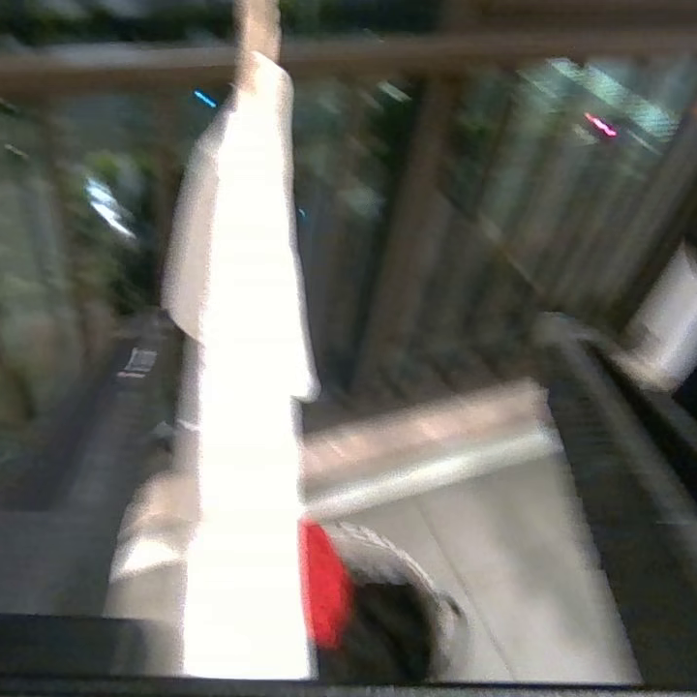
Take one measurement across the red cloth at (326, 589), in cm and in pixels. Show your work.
Actual span ≈ 18.5 cm
Edge pixels: (325, 531), (328, 648)
Span in the image = √((328 - 325)² + (648 - 531)²) = 117 px
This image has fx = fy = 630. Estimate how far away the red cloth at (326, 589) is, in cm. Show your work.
Depth = focal length × actual span / span in the image = 630 × 18.5 / 117 = 99.6 cm
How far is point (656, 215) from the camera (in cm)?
129.4
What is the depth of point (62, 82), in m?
0.69
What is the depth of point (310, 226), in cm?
99.6
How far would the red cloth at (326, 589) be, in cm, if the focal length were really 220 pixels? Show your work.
Depth = focal length × actual span / span in the image = 220 × 18.5 / 117 = 34.8 cm
